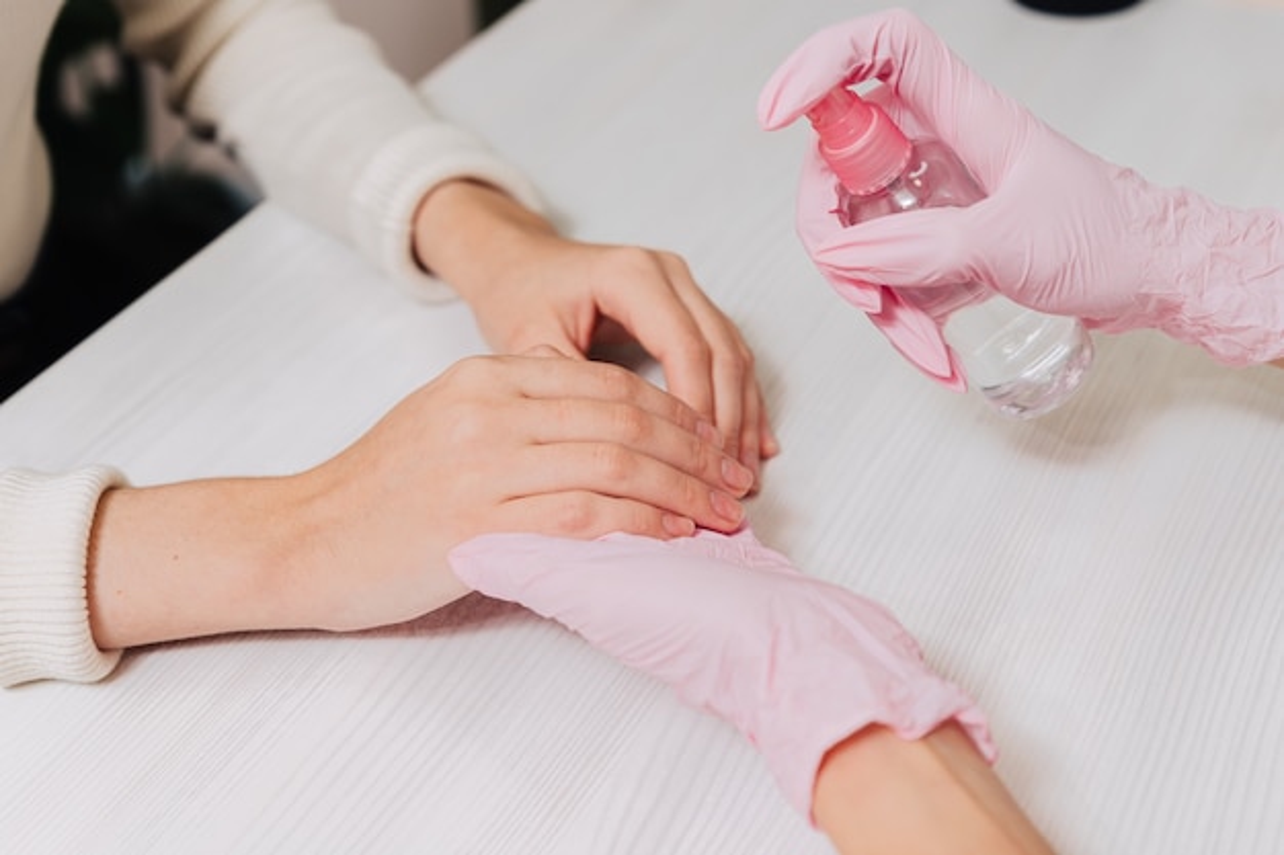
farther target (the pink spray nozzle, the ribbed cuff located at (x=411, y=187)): ribbed cuff
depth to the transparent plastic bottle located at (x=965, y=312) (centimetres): 79.8
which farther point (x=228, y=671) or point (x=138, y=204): point (x=138, y=204)
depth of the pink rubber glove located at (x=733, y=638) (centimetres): 67.0
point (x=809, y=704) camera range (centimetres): 65.4
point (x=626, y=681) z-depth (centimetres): 72.7
